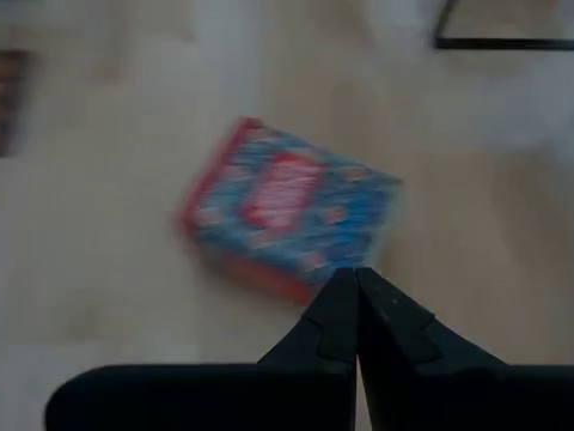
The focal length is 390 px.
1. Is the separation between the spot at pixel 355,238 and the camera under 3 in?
no
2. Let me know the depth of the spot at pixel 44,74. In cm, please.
The spot at pixel 44,74 has a depth from the camera of 25.4 cm.
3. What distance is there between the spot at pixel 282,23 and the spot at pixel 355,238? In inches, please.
Going straight from the spot at pixel 282,23 to the spot at pixel 355,238 covers 7.9 in.
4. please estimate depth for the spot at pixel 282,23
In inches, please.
The z-distance from the camera to the spot at pixel 282,23 is 11.4 in.
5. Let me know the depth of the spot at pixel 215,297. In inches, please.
The spot at pixel 215,297 sits 7.6 in from the camera.
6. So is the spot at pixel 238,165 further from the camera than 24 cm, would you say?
no
